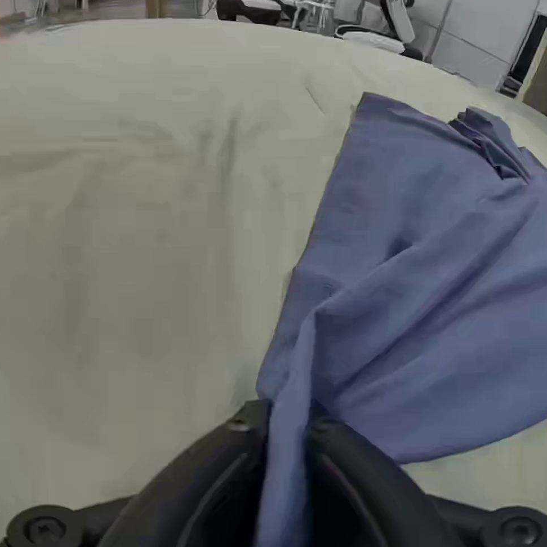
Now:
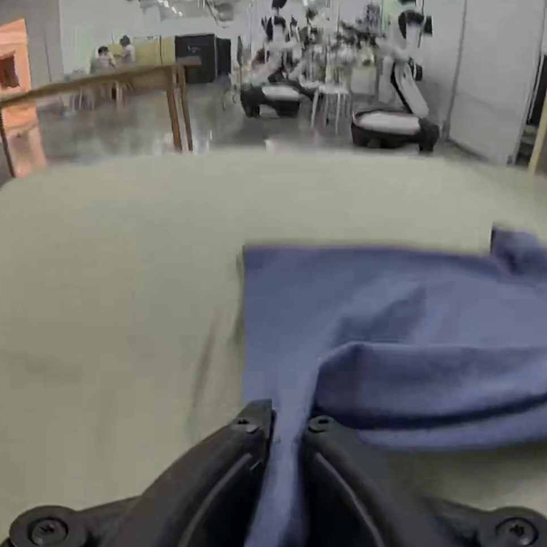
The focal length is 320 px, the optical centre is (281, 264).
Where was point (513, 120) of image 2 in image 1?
[499, 64]
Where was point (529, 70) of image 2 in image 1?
[522, 24]
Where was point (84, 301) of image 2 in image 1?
[62, 103]
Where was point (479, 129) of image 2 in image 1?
[461, 67]
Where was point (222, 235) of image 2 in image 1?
[231, 62]
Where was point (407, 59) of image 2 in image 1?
out of view
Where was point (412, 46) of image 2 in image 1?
out of view
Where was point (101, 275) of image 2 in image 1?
[84, 85]
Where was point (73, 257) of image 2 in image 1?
[48, 79]
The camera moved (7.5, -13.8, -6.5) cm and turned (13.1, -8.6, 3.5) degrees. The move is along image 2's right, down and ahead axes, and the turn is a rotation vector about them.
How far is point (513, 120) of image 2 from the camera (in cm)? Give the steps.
Match in image 1: (499, 64)
Lens distortion: too large to triangulate
Depth by eye: about 209.0 cm
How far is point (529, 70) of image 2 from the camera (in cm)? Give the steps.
Match in image 1: (522, 24)
Lens distortion: too large to triangulate
Depth by eye: about 175.6 cm
